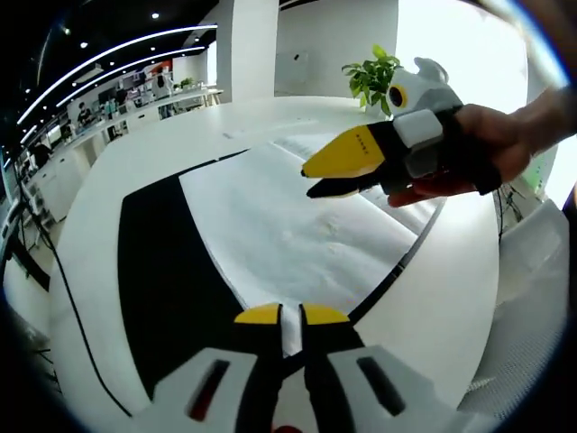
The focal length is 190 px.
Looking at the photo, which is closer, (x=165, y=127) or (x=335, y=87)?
(x=165, y=127)

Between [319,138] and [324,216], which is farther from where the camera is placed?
[319,138]

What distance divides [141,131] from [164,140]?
1.142ft

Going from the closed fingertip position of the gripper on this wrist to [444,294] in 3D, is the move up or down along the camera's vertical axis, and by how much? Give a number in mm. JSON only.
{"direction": "down", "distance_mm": 22}

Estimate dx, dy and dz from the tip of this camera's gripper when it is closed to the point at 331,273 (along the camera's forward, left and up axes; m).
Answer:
(0.039, -0.031, 0.010)

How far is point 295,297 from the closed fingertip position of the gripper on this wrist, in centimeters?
2.4

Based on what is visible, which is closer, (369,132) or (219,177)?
(369,132)

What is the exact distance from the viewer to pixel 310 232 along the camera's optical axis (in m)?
0.188

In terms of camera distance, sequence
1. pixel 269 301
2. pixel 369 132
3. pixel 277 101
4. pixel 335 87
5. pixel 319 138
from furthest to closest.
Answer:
pixel 335 87 → pixel 277 101 → pixel 319 138 → pixel 269 301 → pixel 369 132

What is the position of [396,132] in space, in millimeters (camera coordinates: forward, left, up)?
(101, -69, 55)

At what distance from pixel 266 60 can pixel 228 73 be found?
2.011 feet

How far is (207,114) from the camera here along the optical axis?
642 mm

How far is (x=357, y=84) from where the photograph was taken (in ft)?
2.293

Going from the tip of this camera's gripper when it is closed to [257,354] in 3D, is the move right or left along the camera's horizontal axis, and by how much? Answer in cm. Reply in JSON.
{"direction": "left", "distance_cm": 1.7}

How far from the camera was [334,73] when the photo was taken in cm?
220.3

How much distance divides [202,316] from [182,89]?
4.848 meters

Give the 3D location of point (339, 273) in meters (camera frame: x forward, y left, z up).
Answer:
(0.154, -0.042, -0.049)

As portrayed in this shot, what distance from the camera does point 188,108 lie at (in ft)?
10.286

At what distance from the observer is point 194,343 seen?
0.341ft

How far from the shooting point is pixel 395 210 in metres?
0.213

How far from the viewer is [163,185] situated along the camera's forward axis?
25.2 cm

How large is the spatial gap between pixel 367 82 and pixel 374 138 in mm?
817

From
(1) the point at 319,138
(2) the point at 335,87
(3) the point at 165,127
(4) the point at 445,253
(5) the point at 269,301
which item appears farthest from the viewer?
(2) the point at 335,87

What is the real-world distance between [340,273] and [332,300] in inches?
1.04

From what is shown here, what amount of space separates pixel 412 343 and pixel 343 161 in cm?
15.4

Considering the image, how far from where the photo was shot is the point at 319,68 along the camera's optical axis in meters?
2.294

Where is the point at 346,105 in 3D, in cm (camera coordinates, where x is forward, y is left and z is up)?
(94.4, -32.8, 65.5)
